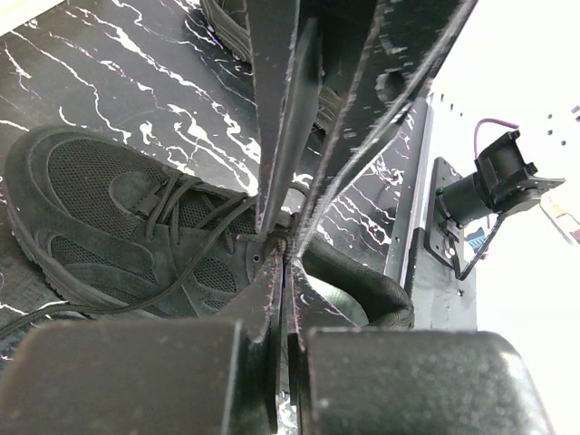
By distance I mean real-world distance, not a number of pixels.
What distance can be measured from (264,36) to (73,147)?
15.4 centimetres

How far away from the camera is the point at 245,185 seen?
345 mm

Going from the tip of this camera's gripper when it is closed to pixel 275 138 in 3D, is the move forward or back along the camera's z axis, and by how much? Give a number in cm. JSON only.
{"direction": "back", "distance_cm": 2.1}

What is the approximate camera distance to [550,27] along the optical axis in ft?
1.938

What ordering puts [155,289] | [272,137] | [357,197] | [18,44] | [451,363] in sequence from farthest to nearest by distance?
[357,197]
[18,44]
[155,289]
[272,137]
[451,363]

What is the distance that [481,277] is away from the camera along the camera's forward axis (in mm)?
514

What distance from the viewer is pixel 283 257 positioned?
0.141m

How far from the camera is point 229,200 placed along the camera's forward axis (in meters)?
0.210

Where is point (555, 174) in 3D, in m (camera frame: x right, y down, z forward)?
(0.296, -0.052, 0.392)

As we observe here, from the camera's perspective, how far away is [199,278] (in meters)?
0.205

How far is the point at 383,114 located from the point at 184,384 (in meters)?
0.094

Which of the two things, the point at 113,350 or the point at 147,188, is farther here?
the point at 147,188

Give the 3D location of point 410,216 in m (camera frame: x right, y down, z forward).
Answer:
(0.163, -0.006, 0.483)

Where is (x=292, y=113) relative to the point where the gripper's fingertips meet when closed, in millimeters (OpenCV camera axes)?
(2, -57, -25)

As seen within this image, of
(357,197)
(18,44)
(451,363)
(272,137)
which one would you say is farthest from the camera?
(357,197)

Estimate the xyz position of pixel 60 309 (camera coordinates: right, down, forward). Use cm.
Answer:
(-14.7, 5.6, 22.2)

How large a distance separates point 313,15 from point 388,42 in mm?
35

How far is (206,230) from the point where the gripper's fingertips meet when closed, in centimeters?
7.3

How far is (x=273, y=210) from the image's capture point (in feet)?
0.485

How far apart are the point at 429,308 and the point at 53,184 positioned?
15.48 inches

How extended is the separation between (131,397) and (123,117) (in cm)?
31.8

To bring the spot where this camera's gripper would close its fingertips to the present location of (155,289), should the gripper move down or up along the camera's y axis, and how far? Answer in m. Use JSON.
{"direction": "down", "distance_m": 0.021}

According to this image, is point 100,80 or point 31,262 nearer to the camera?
point 31,262

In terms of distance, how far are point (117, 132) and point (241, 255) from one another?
17.5 centimetres

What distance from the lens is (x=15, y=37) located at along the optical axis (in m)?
0.278

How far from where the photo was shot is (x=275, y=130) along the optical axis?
0.415 feet

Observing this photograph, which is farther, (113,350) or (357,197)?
(357,197)
